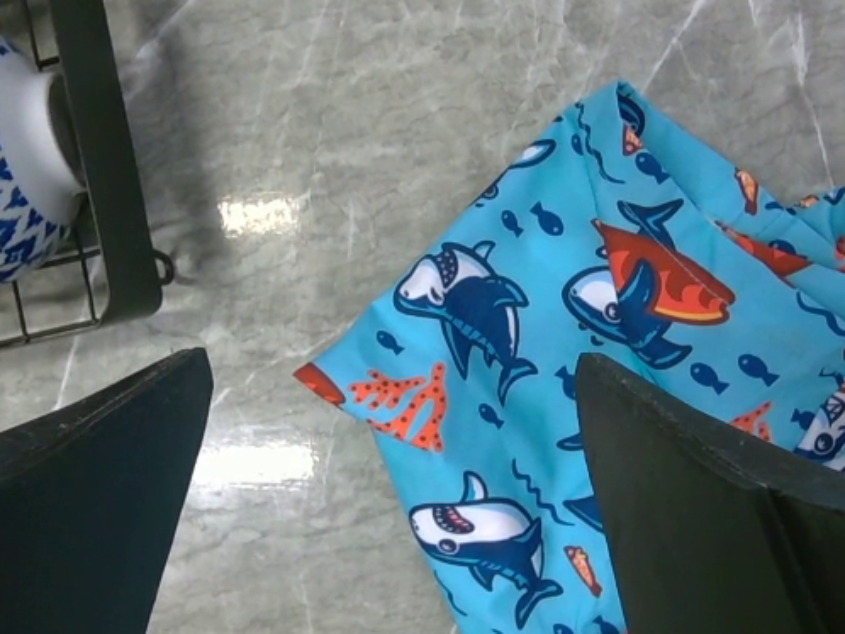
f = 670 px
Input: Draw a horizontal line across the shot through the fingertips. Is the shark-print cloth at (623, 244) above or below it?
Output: above
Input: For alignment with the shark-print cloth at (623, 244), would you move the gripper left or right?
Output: right
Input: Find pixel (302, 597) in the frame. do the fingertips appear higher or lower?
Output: higher
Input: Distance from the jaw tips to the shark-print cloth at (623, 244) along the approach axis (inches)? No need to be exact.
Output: approximately 4 in
